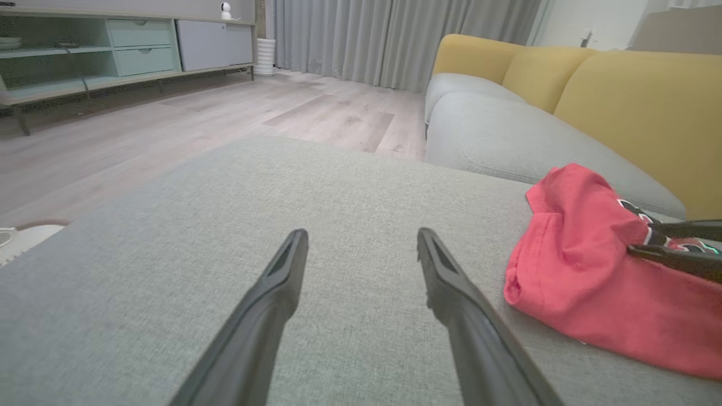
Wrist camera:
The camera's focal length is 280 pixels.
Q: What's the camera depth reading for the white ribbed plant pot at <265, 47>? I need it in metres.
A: 2.800 m.
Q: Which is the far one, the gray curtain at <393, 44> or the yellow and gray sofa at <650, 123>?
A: The gray curtain.
